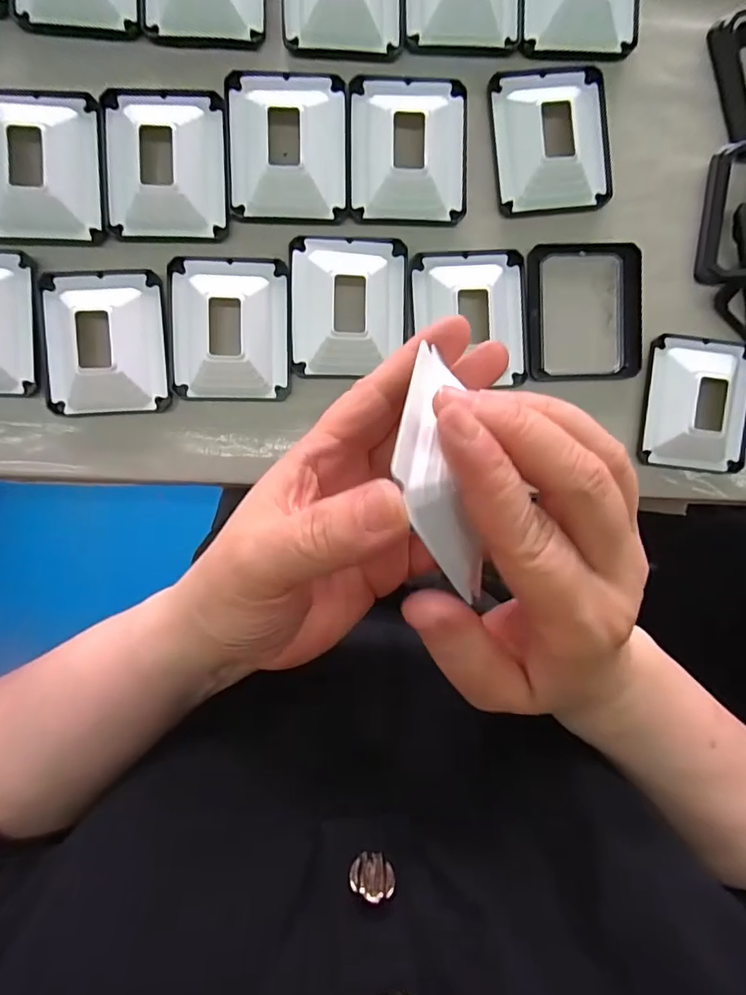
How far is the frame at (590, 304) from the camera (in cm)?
29.8
